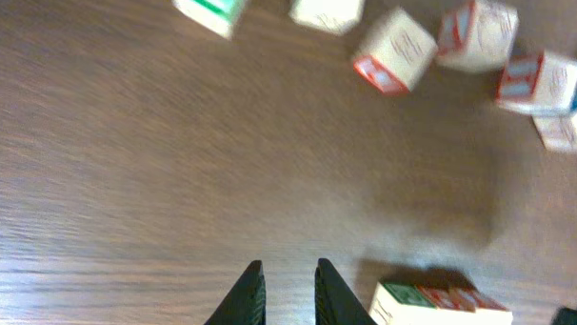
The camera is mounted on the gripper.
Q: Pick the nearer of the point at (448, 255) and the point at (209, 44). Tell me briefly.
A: Looks like the point at (209, 44).
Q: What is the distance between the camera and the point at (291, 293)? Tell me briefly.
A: Approximately 20.7 cm.
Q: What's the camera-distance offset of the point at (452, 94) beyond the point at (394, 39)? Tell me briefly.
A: It's 4.5 cm deeper.
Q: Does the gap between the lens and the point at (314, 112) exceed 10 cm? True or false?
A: True.
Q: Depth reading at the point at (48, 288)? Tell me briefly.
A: 17.7 cm from the camera.
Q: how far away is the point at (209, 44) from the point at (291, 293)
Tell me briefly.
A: About 16.6 cm apart.
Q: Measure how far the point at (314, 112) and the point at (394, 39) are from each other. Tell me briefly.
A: Straight line: 6.2 cm.
